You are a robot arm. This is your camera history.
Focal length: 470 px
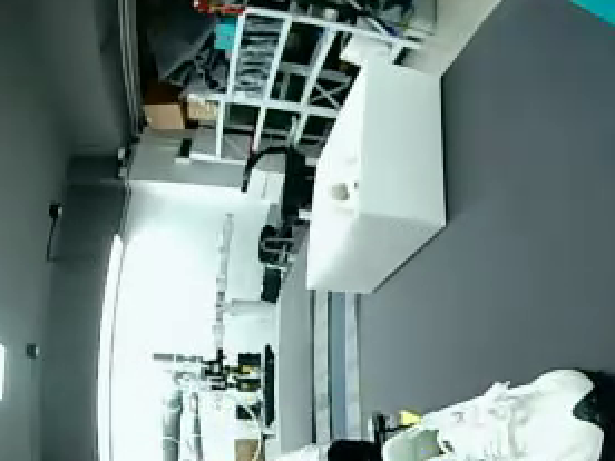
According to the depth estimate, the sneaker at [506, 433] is 34 centimetres from the camera.
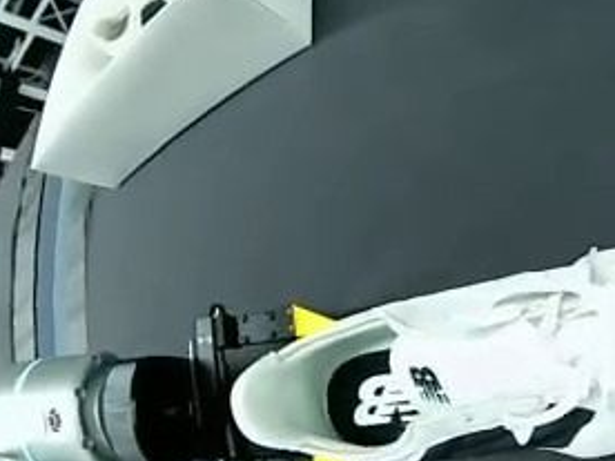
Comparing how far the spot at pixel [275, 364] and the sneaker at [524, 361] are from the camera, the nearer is the sneaker at [524, 361].
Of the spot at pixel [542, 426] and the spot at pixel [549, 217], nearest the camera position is the spot at pixel [542, 426].
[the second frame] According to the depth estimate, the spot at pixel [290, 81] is 44 centimetres from the camera.
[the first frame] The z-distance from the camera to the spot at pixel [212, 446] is 432 centimetres.
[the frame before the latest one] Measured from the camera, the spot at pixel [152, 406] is 458 centimetres away.
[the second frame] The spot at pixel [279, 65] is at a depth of 45 centimetres.
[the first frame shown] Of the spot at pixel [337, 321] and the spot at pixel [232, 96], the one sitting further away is the spot at pixel [232, 96].
